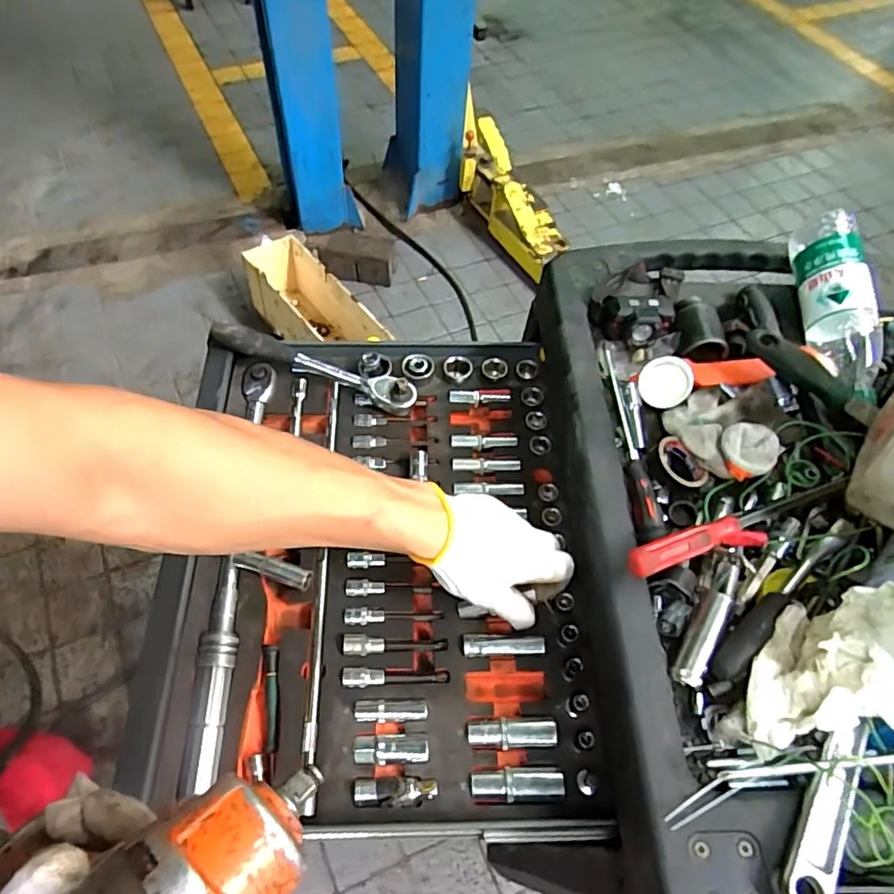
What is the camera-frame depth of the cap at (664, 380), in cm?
56.6
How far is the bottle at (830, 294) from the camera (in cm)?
60.3
